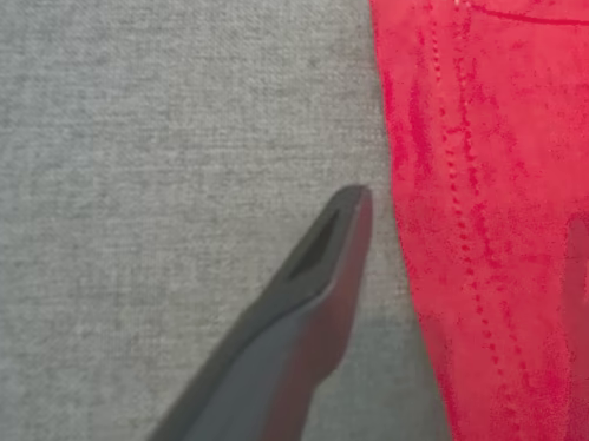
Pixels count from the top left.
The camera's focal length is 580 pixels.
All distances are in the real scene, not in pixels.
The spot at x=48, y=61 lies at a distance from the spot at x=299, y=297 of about 0.085 metres.
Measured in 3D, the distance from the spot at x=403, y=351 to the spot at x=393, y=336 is 0.003 metres.
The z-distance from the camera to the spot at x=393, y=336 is 0.113 metres.
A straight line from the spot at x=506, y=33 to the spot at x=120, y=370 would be 0.102 metres long.
